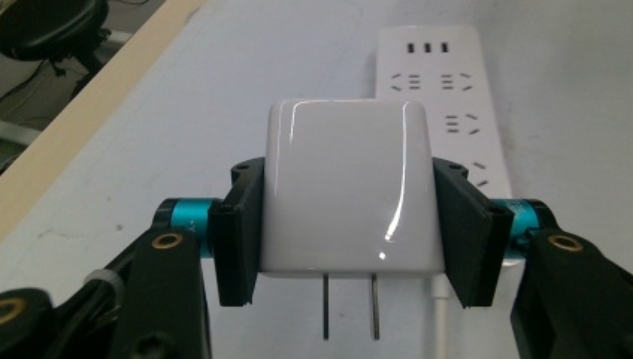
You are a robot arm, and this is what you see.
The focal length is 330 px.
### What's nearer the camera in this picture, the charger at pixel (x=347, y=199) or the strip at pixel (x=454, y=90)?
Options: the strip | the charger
the charger

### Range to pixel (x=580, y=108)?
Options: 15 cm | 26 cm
26 cm

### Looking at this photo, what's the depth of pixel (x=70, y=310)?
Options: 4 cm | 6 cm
6 cm

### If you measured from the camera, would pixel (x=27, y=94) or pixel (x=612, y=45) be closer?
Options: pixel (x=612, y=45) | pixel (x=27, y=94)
pixel (x=612, y=45)

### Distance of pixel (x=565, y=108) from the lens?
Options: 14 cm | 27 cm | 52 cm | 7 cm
27 cm

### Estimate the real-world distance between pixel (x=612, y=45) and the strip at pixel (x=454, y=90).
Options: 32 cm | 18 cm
18 cm

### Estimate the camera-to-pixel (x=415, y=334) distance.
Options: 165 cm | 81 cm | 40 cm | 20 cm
20 cm

